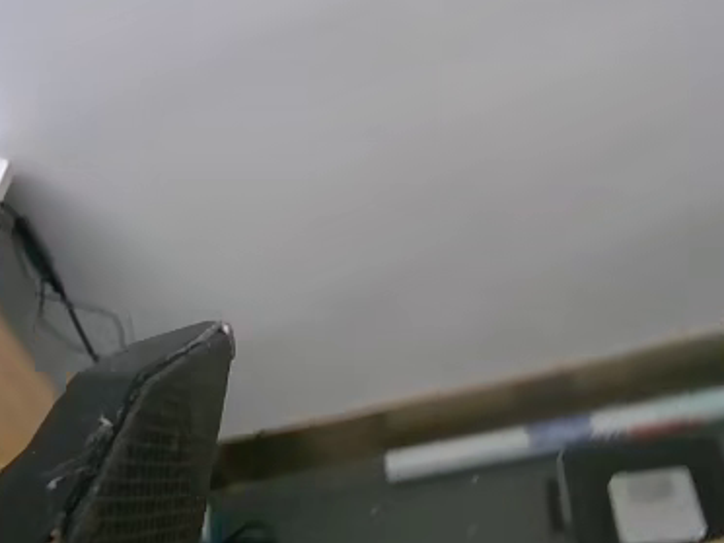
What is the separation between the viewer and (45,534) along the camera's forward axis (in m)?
0.061

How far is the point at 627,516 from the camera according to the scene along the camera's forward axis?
3.270 feet

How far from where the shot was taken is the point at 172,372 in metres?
0.084

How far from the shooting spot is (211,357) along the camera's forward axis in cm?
9.7

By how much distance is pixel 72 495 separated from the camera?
0.065 metres

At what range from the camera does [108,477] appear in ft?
0.223

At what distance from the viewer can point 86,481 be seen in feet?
0.219

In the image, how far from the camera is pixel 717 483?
3.276ft
